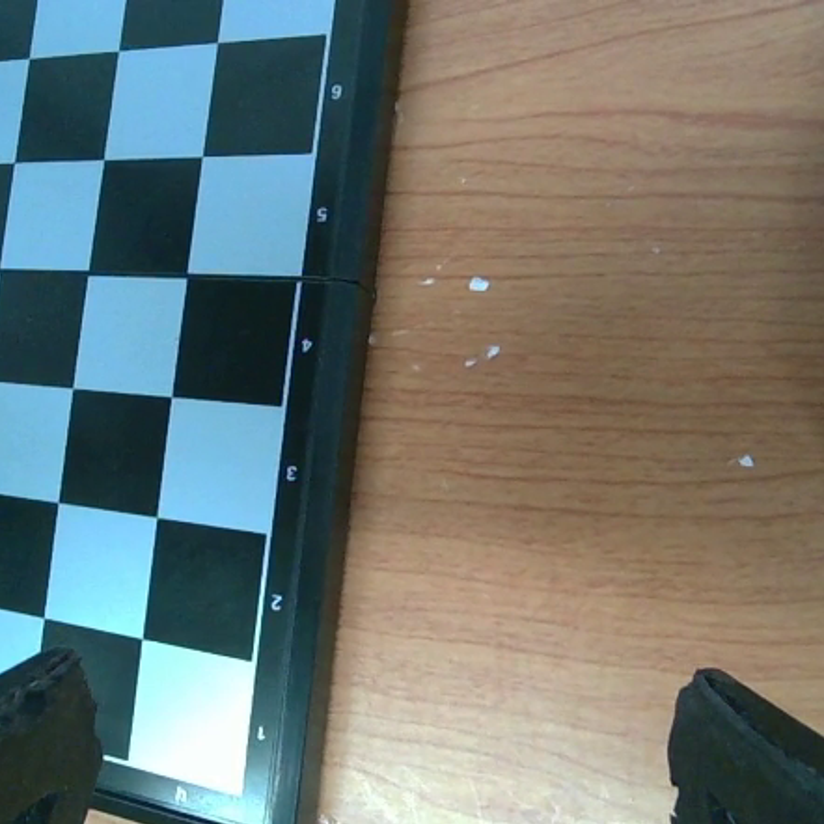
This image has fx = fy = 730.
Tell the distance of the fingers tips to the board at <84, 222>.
Approx. 6.6 in
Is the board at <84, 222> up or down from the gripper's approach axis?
Up
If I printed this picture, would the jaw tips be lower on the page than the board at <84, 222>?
Yes
